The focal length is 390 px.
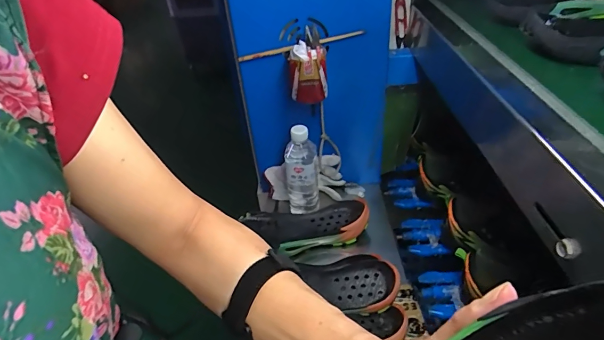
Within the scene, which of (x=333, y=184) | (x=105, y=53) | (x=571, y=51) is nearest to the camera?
(x=105, y=53)

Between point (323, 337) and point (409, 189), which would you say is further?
point (409, 189)

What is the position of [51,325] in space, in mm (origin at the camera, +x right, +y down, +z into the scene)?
(-113, 70, 174)

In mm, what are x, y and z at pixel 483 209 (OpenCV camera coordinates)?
(333, 73, 708)

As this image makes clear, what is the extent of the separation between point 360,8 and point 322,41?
132 mm

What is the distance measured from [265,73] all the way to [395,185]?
0.414 m

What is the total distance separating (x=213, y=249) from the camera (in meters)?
0.336

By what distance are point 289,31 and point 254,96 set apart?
0.484 ft

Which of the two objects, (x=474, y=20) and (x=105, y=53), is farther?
(x=474, y=20)

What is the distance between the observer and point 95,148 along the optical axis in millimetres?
252

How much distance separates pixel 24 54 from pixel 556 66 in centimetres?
54.0

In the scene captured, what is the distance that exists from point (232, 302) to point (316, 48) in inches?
19.32

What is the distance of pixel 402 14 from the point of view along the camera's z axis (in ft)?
2.336

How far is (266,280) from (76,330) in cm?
14.8

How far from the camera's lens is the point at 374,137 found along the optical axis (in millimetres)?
864

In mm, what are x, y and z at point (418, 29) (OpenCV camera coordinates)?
(216, -259, 711)

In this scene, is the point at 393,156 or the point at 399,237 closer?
the point at 399,237

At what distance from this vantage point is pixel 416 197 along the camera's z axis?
0.891 metres

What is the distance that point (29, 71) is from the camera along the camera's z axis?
0.605 feet

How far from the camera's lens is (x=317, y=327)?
0.909ft

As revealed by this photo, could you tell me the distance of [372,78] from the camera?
80.8 cm

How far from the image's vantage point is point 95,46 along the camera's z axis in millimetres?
236

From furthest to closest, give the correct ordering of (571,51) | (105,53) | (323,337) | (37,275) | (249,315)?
1. (571,51)
2. (249,315)
3. (323,337)
4. (105,53)
5. (37,275)
